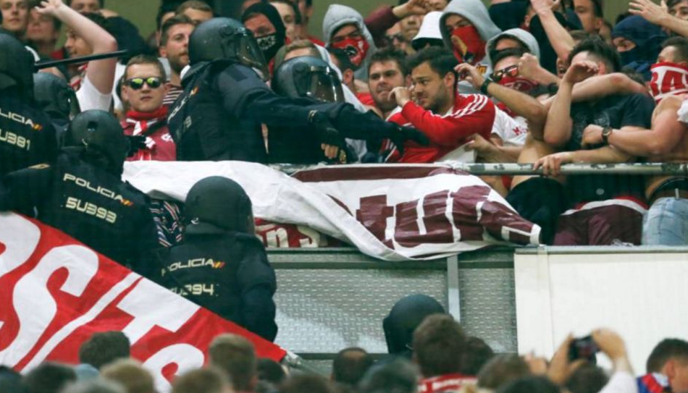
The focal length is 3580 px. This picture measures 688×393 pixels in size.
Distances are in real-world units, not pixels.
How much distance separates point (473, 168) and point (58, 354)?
309cm

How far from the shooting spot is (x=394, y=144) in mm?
22063

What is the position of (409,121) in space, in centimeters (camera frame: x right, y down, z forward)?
(40, -46, 2183)

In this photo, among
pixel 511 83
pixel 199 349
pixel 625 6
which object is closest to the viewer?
pixel 199 349

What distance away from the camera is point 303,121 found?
2094 cm

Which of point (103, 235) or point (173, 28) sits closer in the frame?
point (103, 235)

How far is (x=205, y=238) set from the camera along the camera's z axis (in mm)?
19093

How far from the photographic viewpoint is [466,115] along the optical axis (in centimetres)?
2161

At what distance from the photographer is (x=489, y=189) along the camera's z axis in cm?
2080

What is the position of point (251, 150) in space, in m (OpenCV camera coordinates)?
(-0.55, -0.27, 21.34)

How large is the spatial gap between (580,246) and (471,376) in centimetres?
552

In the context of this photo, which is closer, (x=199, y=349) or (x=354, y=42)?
(x=199, y=349)

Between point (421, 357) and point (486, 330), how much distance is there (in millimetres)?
5703

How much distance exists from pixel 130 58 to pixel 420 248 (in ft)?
22.5

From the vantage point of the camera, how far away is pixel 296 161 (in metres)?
21.7

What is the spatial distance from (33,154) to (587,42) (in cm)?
405

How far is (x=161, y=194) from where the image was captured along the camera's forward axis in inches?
825

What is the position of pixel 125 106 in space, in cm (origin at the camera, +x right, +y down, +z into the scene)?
(-151, -62, 2470)

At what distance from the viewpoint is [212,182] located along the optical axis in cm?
1947

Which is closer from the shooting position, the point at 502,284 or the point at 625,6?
the point at 502,284

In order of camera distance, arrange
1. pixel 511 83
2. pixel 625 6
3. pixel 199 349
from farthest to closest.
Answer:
pixel 625 6, pixel 511 83, pixel 199 349

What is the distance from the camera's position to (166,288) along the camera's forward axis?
1937 centimetres

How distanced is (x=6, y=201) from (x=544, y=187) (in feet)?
11.6
